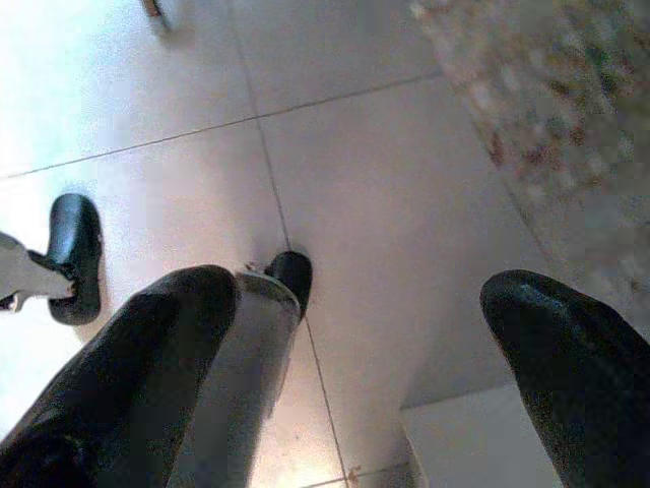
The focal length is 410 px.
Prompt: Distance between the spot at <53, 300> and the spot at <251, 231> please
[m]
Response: 0.285 m

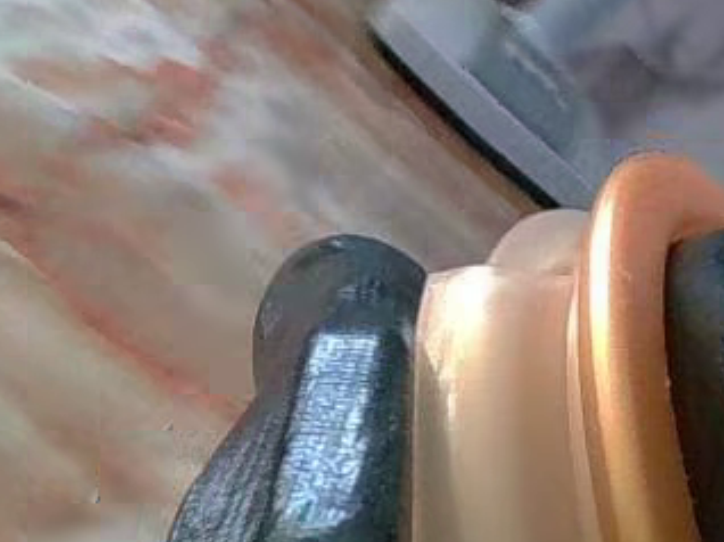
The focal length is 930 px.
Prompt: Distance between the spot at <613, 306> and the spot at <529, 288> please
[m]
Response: 0.011 m

